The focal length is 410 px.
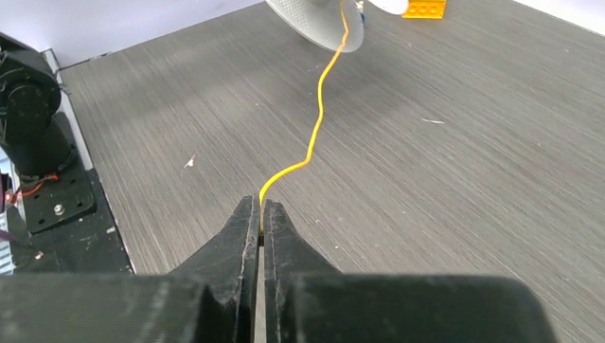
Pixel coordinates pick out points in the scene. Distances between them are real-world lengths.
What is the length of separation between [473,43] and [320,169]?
13.35 inches

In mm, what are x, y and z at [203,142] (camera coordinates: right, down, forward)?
(-121, -35, 489)

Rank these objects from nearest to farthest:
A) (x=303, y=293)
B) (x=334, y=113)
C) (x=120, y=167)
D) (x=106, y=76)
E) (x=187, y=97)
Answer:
(x=303, y=293) → (x=120, y=167) → (x=334, y=113) → (x=187, y=97) → (x=106, y=76)

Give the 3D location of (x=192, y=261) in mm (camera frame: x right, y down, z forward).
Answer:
(-24, 20, 87)

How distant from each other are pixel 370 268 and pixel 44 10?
649 mm

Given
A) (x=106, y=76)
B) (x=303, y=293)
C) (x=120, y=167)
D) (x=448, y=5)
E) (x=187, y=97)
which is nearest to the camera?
(x=303, y=293)

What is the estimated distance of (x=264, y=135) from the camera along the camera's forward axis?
494mm

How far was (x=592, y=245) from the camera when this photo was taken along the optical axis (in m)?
0.380

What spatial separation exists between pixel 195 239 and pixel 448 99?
354mm

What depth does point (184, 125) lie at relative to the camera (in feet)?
1.683

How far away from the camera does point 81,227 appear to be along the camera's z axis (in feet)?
1.324

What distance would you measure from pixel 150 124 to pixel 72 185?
127mm

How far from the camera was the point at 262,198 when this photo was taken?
0.425 metres

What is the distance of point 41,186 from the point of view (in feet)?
1.419

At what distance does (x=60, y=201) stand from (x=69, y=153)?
6.4 cm

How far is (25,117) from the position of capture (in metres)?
0.377

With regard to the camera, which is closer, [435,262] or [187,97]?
[435,262]

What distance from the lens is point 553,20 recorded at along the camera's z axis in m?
0.651

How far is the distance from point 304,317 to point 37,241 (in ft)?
1.472

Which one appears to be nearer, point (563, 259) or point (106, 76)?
point (563, 259)

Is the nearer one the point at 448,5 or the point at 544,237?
the point at 544,237

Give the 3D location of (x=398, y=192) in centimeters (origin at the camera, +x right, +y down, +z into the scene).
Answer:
(9.6, 2.2, 42.8)

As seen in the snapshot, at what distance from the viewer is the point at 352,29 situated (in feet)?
1.481
